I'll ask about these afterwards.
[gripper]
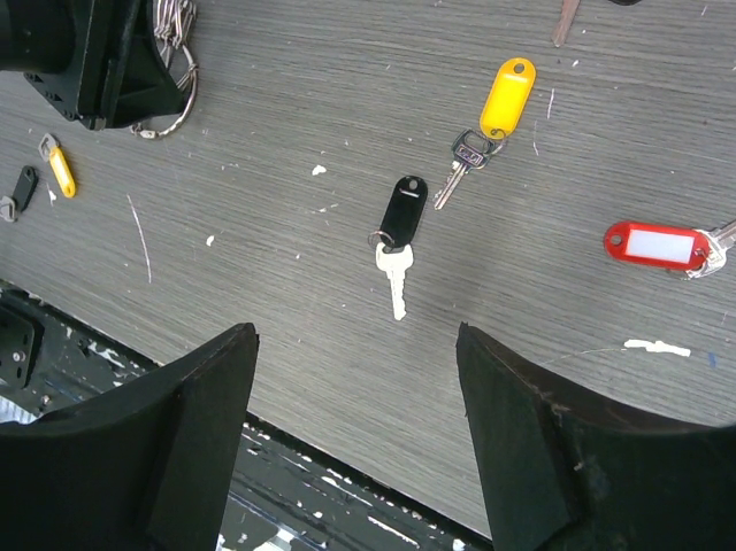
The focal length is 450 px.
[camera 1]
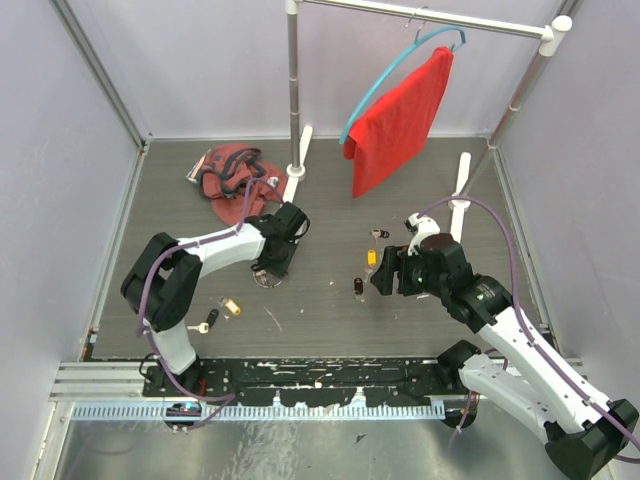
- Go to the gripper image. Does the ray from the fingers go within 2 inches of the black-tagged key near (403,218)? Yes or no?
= no
